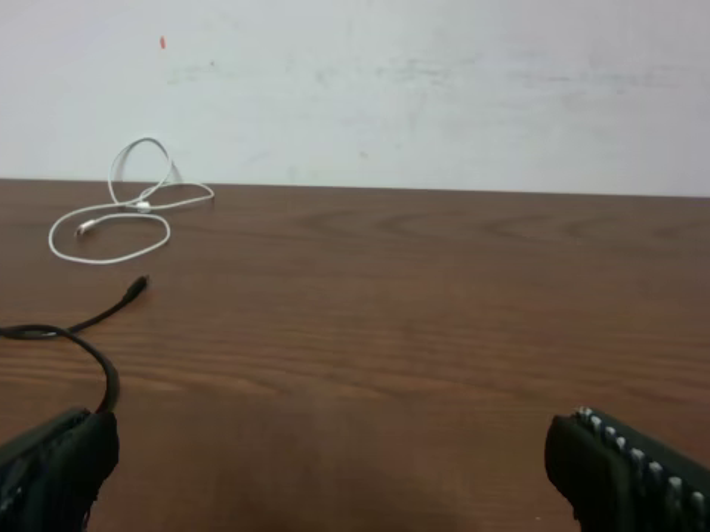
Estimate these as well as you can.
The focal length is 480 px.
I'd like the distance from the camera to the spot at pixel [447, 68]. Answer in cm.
54.6 centimeters
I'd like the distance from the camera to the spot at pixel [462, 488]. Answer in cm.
26.6 centimeters
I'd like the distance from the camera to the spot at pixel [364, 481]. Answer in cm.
26.7 centimeters
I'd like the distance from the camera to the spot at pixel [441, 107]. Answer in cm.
56.7 centimeters
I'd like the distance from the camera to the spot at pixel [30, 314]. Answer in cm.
37.2 centimeters
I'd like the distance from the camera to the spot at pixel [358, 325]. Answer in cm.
38.1 centimeters
